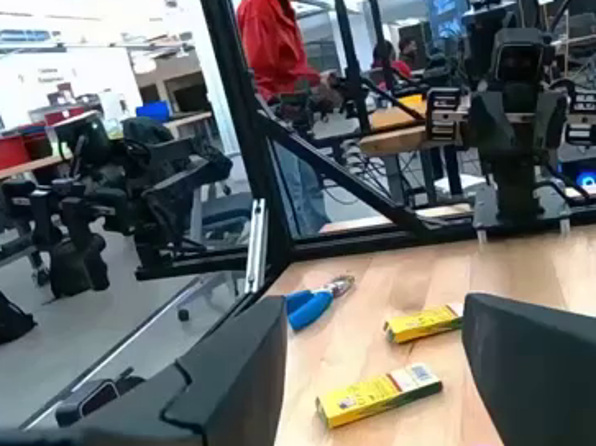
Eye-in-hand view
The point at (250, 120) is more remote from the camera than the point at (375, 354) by twenty-eight centimetres.
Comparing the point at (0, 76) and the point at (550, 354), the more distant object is the point at (0, 76).
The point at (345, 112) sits two hundred twenty-six centimetres from the camera.
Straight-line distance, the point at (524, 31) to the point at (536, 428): fifty-six centimetres.
